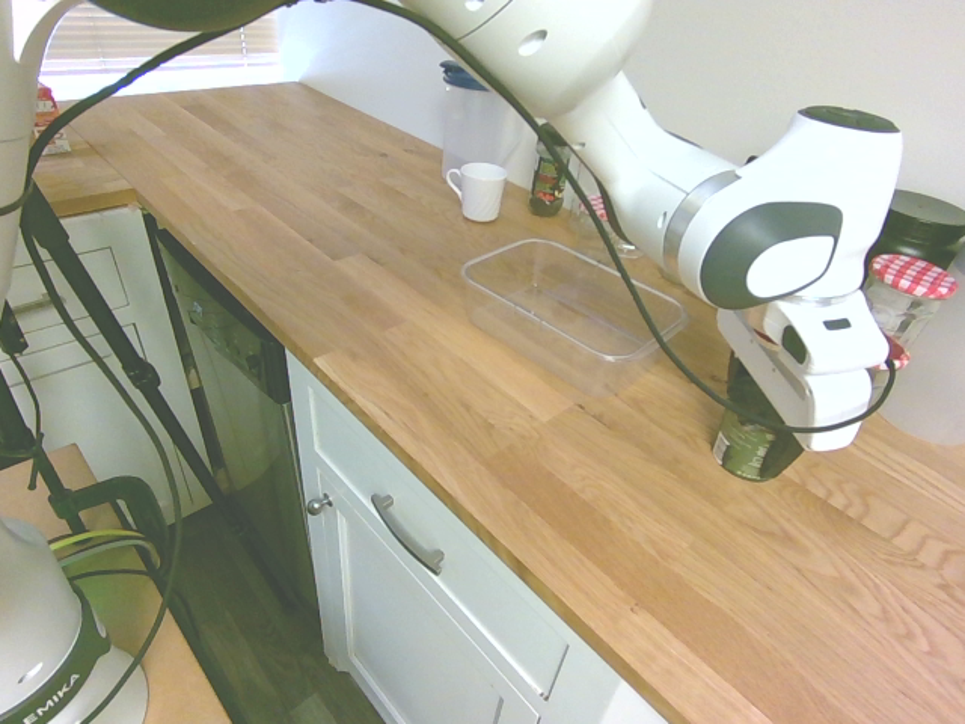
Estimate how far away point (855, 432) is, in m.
0.48
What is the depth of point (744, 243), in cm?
39.4
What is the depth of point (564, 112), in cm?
31.7
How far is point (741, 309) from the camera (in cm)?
43.2
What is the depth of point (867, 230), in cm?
43.0
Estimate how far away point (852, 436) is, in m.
0.48
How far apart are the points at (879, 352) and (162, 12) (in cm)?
49.5
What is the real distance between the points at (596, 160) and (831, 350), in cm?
23.2
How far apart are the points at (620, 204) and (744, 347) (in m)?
0.21
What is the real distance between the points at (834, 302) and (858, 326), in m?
0.03
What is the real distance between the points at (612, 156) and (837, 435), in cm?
29.0
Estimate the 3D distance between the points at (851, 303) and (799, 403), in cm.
9.0
